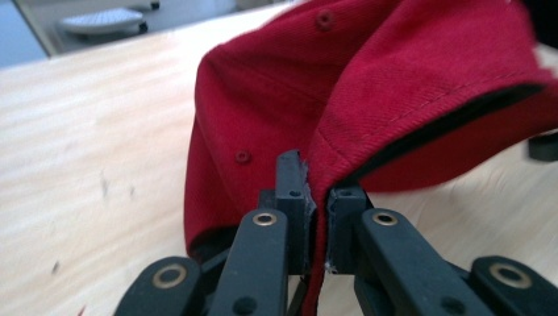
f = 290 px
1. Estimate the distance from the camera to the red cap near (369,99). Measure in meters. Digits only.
0.091
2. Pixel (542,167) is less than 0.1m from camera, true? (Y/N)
N
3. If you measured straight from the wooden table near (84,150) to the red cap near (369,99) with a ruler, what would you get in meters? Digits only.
0.304
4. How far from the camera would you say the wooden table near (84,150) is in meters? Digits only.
0.291
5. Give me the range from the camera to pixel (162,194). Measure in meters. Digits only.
0.258
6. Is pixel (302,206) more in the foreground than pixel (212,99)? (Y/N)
Y
